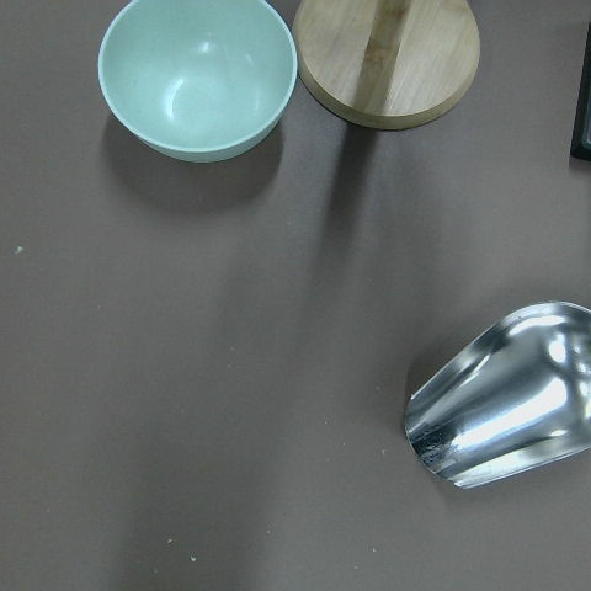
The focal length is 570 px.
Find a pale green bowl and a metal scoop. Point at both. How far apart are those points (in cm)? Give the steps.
Pale green bowl: pixel (197, 74), depth ≈ 43.5 cm
Metal scoop: pixel (539, 388), depth ≈ 37.9 cm
Difference in the image plane ≈ 33.2 cm
Depth difference = 43.5 - 37.9 = 5.6 cm
Distance = √(difference in the image plane² + depth difference²) = √(33.2² + 5.6²) = 33.7 cm
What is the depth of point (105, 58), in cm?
38.6
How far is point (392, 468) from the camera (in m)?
0.39
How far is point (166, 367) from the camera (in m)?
0.40
